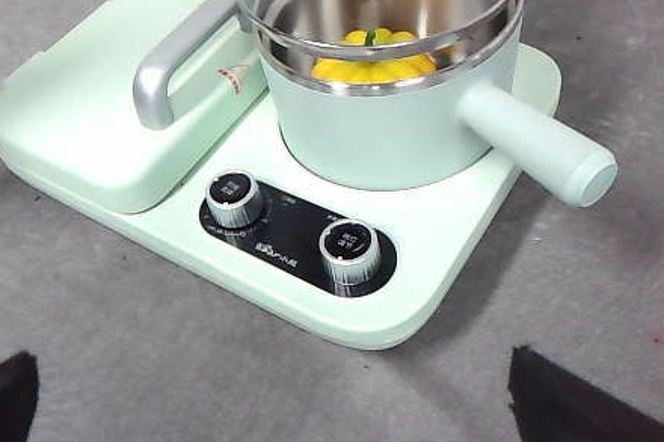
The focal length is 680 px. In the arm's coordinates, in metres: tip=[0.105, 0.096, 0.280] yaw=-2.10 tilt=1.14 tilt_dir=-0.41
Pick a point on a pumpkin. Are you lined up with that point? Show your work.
Pumpkin: at (378, 68)
Going straight down, the gripper lands: below the image
Offset right in the image ≈ 0.029 m
Offset up in the image ≈ 0.239 m
Image right, in the arm's axes = (cos(yaw), sin(yaw)) = (cos(-2.10), sin(-2.10)) = (-0.505, -0.863)
Image up, in the arm's axes = (-sin(yaw), cos(yaw)) = (0.863, -0.505)
Move = offset right · image right + offset up · image up = 0.029 · (-0.505, -0.863) + 0.239 · (0.863, -0.505) = (0.192, -0.146) m
Goal = tip + move = (0.105, 0.096) + (0.192, -0.146) = (0.297, -0.050) m
Length of the move = √(0.192² + (-0.146)²) = 0.241 m
Lined up (within 0.02 m)? 0.241 ≥ 0.02, so no
